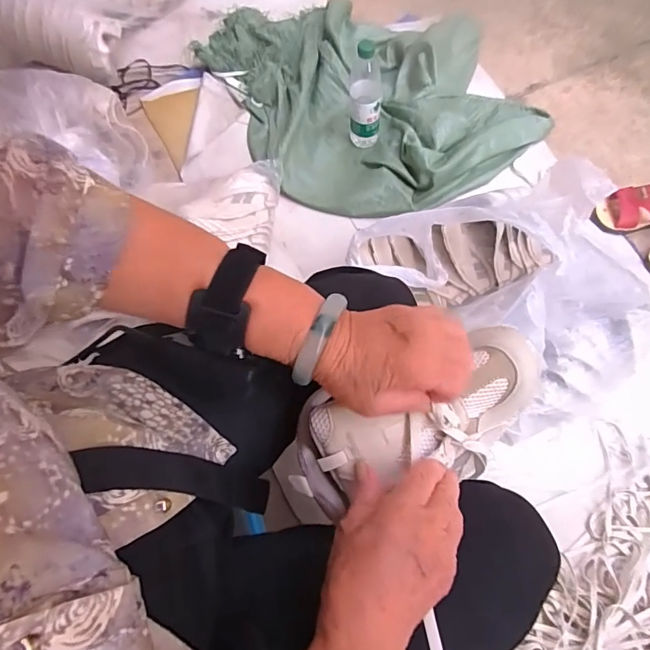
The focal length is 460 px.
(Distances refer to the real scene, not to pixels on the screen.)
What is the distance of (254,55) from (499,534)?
3.606 feet

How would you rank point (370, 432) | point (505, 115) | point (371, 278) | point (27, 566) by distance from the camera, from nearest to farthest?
point (27, 566), point (370, 432), point (371, 278), point (505, 115)

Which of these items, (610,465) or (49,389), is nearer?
(49,389)

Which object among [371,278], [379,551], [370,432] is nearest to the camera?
[379,551]

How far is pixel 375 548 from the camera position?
0.268 m

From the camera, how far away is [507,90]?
42.18 inches

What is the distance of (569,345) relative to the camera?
2.075 feet

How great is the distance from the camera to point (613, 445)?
2.501 ft

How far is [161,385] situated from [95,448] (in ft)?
0.266

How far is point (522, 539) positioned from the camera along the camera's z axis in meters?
0.364

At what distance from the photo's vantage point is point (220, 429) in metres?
0.375

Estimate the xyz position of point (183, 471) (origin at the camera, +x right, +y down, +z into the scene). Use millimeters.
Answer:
(-100, 105, 331)

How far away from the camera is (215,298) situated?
279mm

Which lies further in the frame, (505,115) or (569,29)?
(569,29)

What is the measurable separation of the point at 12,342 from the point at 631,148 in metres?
1.204

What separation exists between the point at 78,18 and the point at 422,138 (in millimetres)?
766

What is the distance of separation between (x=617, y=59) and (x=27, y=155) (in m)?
1.372

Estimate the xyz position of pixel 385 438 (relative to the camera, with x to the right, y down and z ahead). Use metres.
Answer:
(0.046, 0.086, 0.342)

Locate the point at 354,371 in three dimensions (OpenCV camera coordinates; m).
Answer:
(0.019, 0.030, 0.290)

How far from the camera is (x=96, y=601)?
0.199 m

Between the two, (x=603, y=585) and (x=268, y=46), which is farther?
(x=268, y=46)

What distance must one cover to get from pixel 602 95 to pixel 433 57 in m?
0.446

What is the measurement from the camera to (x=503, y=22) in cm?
119.1
